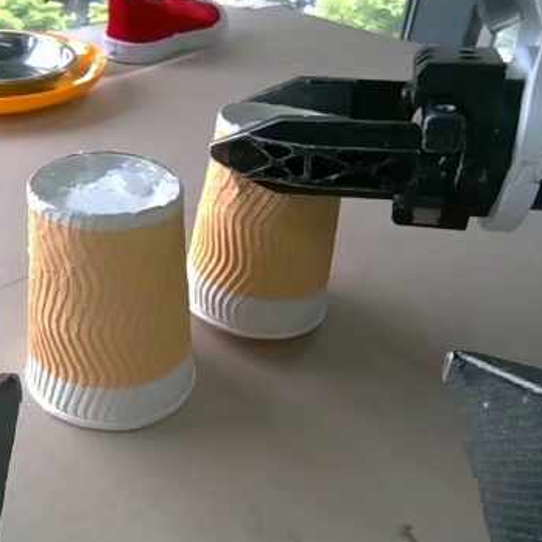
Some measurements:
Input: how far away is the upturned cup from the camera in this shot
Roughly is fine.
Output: approximately 9 inches
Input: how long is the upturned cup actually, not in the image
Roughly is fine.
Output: approximately 4 inches
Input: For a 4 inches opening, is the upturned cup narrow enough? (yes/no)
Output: yes
